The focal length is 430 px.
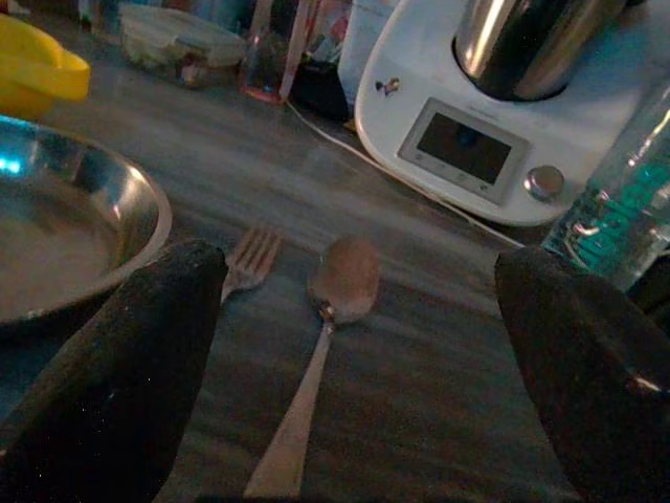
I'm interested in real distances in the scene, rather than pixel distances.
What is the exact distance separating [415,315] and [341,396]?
87 mm

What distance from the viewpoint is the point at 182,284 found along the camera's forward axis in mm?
77

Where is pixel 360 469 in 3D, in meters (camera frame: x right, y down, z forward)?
(0.009, 0.077, 0.144)

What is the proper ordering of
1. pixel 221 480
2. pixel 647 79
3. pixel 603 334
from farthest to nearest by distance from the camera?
pixel 647 79 > pixel 221 480 > pixel 603 334

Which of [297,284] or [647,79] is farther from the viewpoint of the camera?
[647,79]

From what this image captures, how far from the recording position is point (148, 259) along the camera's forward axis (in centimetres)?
16.3

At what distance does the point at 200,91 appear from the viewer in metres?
0.475

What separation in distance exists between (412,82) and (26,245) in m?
0.388

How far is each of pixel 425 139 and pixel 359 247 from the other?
0.749 ft

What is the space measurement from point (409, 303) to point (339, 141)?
0.286 meters

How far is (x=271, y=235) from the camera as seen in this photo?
0.847ft

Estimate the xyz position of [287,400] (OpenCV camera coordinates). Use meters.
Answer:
(-0.018, 0.058, 0.157)

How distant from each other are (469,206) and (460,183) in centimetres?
2.5

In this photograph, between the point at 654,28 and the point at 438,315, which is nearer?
the point at 438,315

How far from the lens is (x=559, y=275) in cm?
8.0

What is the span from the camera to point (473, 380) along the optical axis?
0.210m

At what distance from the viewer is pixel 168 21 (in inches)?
18.01

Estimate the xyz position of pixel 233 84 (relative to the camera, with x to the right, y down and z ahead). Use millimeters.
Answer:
(-129, -206, 541)

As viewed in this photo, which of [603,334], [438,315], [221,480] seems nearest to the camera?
[603,334]

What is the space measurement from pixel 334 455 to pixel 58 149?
0.625ft

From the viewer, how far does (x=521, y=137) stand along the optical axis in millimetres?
426

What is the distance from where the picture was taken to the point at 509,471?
0.167 meters

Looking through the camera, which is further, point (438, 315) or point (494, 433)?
point (438, 315)
